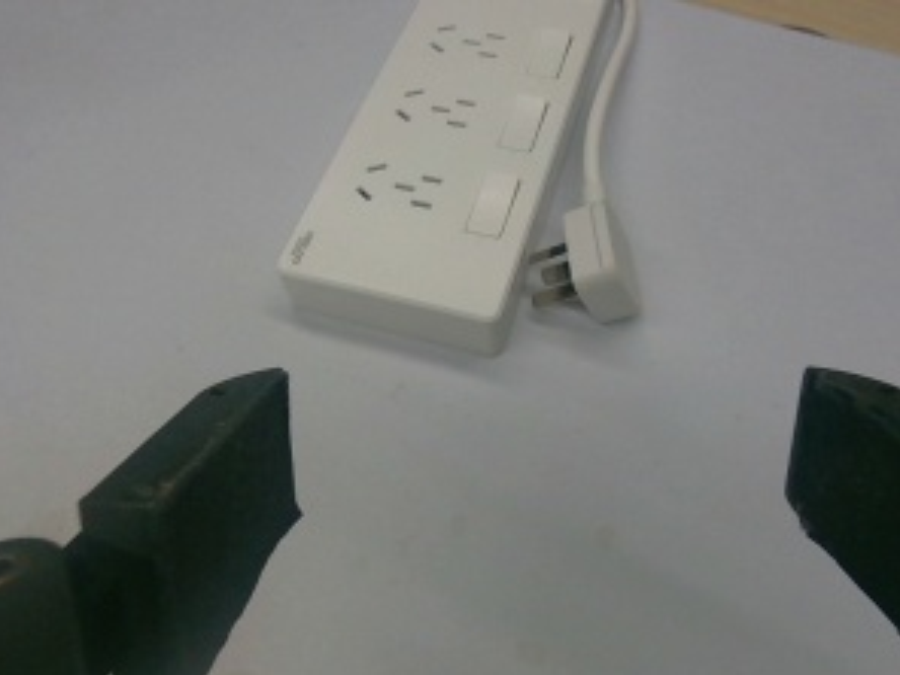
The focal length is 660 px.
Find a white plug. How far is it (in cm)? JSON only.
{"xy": [591, 278], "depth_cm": 22.3}
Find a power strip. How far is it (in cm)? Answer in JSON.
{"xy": [402, 263], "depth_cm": 23.9}
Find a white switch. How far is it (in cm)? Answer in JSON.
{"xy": [500, 186], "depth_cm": 25.2}
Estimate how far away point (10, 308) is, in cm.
26.9
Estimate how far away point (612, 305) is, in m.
0.235
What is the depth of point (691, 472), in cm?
22.1
